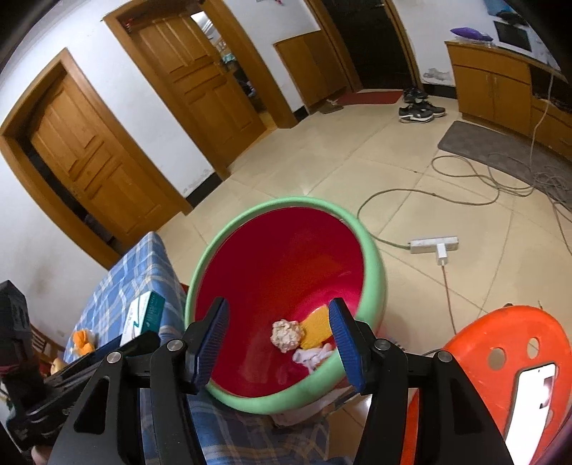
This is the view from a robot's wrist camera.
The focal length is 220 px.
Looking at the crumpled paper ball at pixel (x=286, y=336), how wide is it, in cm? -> ~5.4 cm
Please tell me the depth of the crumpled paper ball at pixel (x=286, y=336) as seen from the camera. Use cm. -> ~38.0 cm
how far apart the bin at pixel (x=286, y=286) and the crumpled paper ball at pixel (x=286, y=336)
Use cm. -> ~9.3 cm
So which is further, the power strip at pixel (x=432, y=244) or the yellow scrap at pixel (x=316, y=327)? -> The power strip
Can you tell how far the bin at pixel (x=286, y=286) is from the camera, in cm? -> ~38.8 cm
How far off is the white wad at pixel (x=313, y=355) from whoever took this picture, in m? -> ~0.353 m
